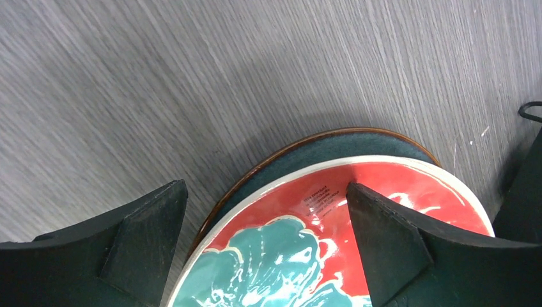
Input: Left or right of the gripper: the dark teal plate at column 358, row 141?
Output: It's right for the dark teal plate at column 358, row 141.
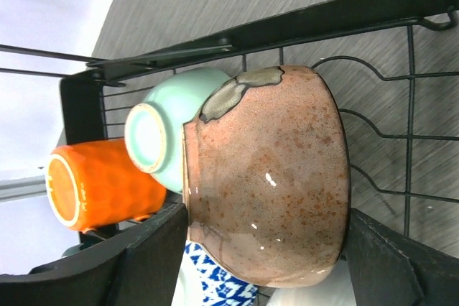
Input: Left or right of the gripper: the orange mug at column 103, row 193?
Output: It's left for the orange mug at column 103, row 193.
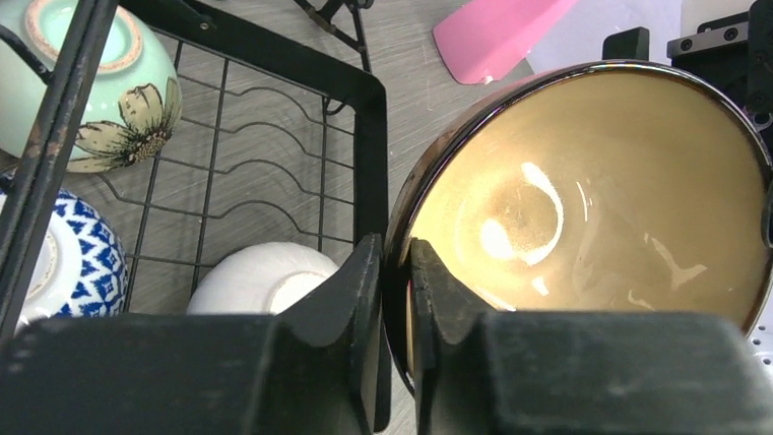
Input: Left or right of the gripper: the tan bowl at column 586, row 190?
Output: It's right for the tan bowl at column 586, row 190.
